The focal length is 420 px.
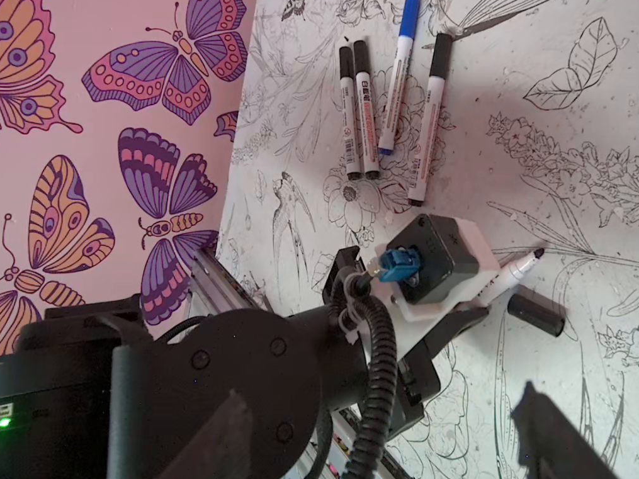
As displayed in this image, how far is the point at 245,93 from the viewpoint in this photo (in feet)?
2.193

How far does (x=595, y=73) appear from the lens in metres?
0.233

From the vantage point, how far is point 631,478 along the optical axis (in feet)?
0.755

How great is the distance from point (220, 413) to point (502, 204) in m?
0.255

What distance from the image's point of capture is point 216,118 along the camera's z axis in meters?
0.751

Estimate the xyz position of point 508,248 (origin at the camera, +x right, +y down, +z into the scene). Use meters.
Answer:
(0.135, 0.006, 0.289)

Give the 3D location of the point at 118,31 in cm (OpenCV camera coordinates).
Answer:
(-29.0, -29.0, 64.1)

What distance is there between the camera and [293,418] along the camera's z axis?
0.173 metres

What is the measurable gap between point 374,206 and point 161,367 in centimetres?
27.6

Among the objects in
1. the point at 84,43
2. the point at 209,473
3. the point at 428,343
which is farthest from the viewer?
the point at 84,43

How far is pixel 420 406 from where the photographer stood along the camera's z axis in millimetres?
241

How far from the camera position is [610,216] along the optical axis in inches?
9.10

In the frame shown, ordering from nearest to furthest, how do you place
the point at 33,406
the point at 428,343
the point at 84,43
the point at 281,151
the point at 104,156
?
the point at 33,406, the point at 428,343, the point at 281,151, the point at 84,43, the point at 104,156

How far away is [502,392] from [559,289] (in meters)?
0.082

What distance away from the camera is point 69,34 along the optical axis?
24.28 inches

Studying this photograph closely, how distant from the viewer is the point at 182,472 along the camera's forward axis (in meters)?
0.082

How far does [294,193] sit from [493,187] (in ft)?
0.947

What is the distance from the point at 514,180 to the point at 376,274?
142mm

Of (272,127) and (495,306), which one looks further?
(272,127)

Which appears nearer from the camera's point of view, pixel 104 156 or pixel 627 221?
pixel 627 221

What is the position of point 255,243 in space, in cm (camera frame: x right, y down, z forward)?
(-8.6, 0.0, 62.9)

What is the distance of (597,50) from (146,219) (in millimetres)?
694

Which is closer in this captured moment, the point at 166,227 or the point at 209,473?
the point at 209,473
